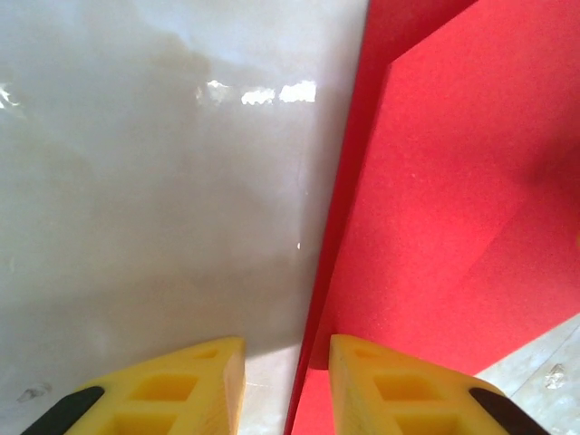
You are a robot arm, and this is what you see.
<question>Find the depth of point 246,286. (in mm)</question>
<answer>about 86 millimeters</answer>
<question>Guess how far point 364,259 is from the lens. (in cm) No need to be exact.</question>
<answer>about 9 centimeters</answer>
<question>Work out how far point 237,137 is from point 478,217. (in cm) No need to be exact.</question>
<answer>about 7 centimeters</answer>
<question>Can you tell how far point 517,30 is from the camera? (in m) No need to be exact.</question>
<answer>about 0.08 meters</answer>
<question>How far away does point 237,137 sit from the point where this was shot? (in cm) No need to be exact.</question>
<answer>about 7 centimeters</answer>
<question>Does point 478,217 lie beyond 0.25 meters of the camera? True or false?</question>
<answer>false</answer>
